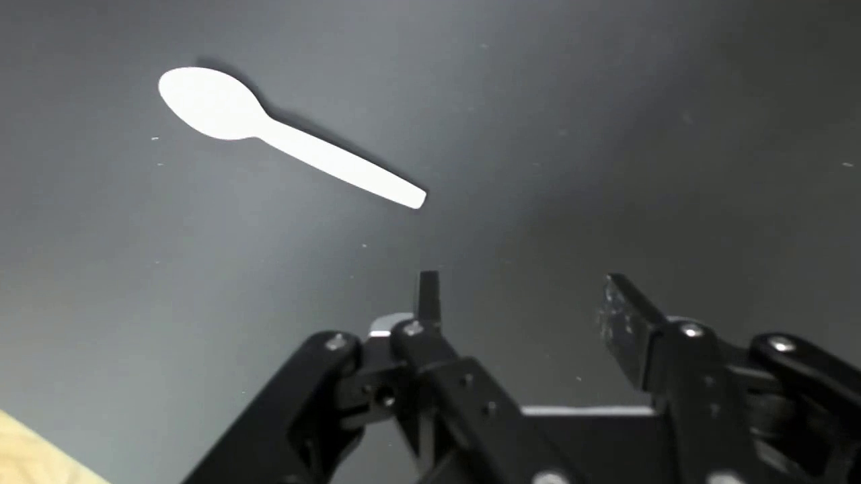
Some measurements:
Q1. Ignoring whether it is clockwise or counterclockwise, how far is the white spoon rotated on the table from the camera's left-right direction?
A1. Around 16 deg.

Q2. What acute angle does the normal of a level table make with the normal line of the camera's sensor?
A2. Around 29 deg.

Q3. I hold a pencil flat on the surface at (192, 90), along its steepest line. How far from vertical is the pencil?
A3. Around 89 deg.

